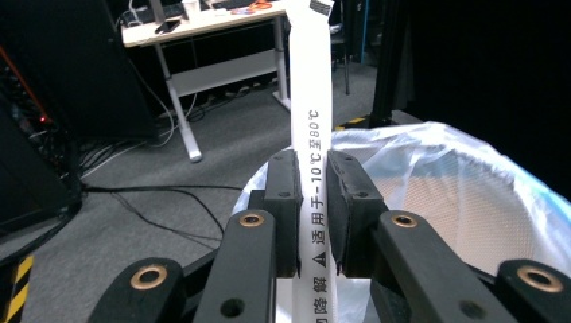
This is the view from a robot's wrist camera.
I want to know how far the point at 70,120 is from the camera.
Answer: 181.8 centimetres
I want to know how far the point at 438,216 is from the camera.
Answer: 30.6 centimetres
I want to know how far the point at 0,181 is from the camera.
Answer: 130.3 centimetres
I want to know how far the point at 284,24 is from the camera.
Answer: 188.7 centimetres
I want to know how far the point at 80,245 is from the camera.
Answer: 137.1 centimetres
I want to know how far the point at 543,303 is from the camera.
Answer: 5.1 centimetres
